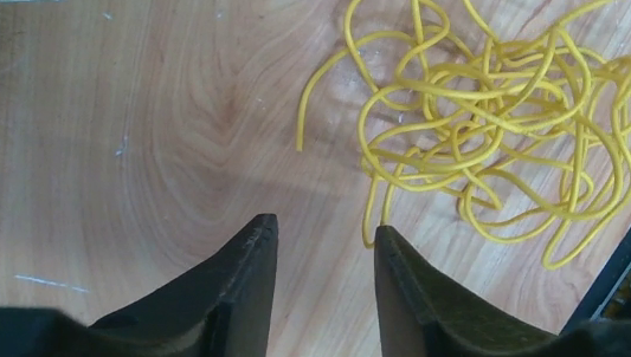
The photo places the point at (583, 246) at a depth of 8 inches.
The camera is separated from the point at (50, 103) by 6 inches.
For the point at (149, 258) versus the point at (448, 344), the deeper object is the point at (149, 258).
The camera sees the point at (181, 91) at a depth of 6 inches.
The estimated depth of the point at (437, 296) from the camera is 4 inches.
